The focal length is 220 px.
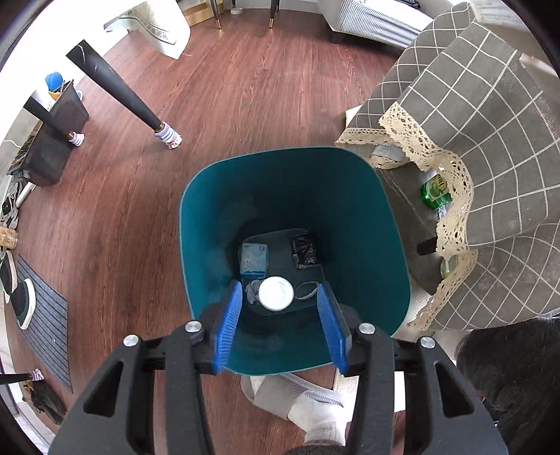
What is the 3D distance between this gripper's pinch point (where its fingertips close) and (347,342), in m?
0.068

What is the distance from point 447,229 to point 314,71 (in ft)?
2.567

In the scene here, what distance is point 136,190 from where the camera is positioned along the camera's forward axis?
0.503m

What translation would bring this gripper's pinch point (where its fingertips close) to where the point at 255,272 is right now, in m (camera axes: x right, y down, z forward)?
(-0.048, 0.050, 0.314)

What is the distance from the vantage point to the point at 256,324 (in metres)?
0.388

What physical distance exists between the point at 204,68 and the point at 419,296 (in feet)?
3.383

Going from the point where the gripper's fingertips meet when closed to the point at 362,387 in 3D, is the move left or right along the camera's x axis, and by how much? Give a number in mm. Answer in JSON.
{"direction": "right", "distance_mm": 25}

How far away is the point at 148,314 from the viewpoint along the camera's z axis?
42.8 cm

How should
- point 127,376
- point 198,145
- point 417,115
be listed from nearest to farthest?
point 127,376, point 417,115, point 198,145

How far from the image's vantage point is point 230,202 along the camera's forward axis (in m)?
0.299

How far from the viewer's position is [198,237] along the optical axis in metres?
0.245

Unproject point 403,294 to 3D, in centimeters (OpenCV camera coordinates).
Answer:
(13.5, 6.8, 19.6)

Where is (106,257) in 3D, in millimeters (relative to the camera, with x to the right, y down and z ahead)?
(-474, 72, 453)

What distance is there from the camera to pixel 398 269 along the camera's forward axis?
20.7cm

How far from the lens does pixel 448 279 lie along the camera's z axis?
0.270 metres

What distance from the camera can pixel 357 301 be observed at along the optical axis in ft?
0.996

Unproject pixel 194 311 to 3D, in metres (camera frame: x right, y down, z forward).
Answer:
(-0.077, 0.073, 0.179)

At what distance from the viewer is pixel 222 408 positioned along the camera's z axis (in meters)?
0.378

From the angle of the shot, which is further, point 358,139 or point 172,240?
point 172,240

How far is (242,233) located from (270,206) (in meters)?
0.107

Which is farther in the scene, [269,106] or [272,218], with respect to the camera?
[269,106]

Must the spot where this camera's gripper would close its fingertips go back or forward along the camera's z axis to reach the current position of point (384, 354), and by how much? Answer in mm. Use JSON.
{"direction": "back", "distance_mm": 74}

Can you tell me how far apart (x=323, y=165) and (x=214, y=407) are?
1.865ft

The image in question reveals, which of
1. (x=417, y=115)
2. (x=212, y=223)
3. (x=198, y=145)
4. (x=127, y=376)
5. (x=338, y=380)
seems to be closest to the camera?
(x=127, y=376)

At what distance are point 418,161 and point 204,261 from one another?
27.9 centimetres

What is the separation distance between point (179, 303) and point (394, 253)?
448mm
